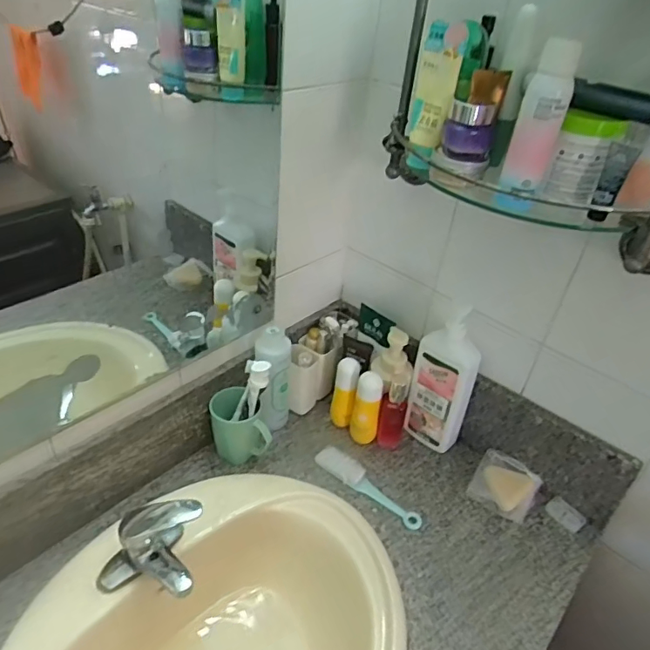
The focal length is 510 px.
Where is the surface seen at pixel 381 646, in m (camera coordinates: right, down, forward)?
(0.071, 0.408, 0.652)

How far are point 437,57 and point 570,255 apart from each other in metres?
0.312

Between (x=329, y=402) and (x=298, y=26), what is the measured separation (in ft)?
2.127

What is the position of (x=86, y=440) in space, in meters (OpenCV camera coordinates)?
(-0.324, 0.157, 0.697)

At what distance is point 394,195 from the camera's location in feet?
2.814

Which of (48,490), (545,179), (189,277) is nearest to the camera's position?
(545,179)

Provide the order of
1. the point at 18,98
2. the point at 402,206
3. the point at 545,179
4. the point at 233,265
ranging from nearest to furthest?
the point at 545,179 < the point at 402,206 < the point at 233,265 < the point at 18,98

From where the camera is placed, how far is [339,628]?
729 mm

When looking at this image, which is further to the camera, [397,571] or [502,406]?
[502,406]

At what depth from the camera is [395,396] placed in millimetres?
863

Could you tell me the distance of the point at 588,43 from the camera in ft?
1.944

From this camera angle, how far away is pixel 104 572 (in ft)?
2.289

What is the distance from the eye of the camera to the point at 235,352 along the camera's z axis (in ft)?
2.808

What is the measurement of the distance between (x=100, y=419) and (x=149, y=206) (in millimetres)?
847

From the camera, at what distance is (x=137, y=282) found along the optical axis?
1236 mm

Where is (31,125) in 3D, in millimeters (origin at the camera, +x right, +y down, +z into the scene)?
(-900, -614, 1575)

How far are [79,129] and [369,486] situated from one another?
4.004 feet

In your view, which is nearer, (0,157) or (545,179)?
(545,179)

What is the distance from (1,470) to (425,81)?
28.01 inches

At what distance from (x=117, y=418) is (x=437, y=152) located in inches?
21.85

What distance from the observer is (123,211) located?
4.778 ft

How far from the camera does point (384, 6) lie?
0.736 metres

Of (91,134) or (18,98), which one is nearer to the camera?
(91,134)
